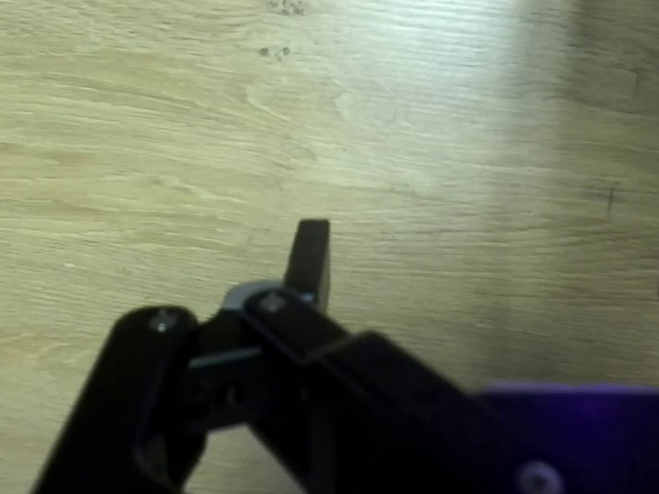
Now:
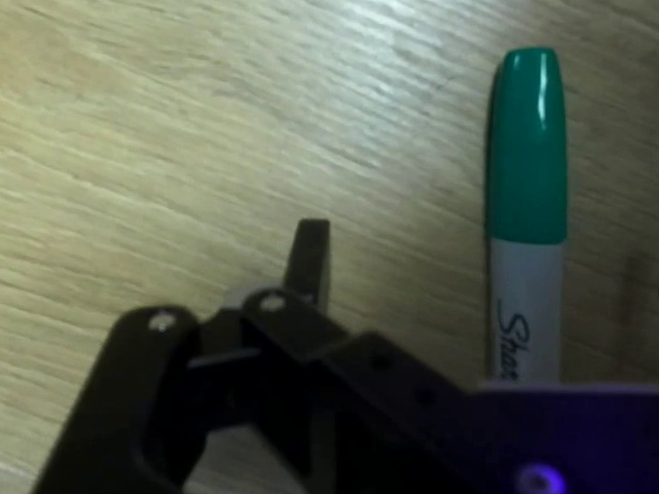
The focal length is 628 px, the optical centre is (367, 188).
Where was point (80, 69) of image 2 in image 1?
[468, 109]
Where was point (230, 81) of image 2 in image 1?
[550, 91]
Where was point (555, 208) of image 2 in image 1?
out of view
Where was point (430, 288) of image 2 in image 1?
out of view
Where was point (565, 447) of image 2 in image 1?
on the gripper
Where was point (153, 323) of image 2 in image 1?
on the gripper
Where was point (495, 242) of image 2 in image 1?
out of view
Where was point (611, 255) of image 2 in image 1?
out of view
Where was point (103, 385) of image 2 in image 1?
on the gripper
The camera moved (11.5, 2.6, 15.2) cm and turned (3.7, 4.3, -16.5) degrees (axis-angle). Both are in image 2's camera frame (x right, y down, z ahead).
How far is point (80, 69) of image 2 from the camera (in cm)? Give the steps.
Match in image 1: (468, 109)
Lens distortion: small
Without the rotation = (468, 109) rotated by (-3.7, -4.3, 16.5) degrees = (433, 175)
Parallax in x = 433 - 80 = 353 px
Pixels from centre = 433 - 367 = 66 px
Depth = (focal length * move right - pixels from centre * move ahead) / parallax = (628 * 11.5 - 66 * 15.2) / 353 = (7222 - 1003.2) / 353 = 6218.8 / 353 = 17.6 cm
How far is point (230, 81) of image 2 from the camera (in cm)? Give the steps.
Match in image 1: (550, 91)
Lens distortion: small
Without the rotation = (550, 91) rotated by (-3.7, -4.3, 16.5) degrees = (513, 181)
Parallax in x = 513 - 230 = 283 px
Pixels from centre = 513 - 367 = 146 px
Depth = (focal length * move right - pixels from centre * move ahead) / parallax = (628 * 11.5 - 146 * 15.2) / 283 = (7222 - 2219.2) / 283 = 5002.8 / 283 = 17.7 cm
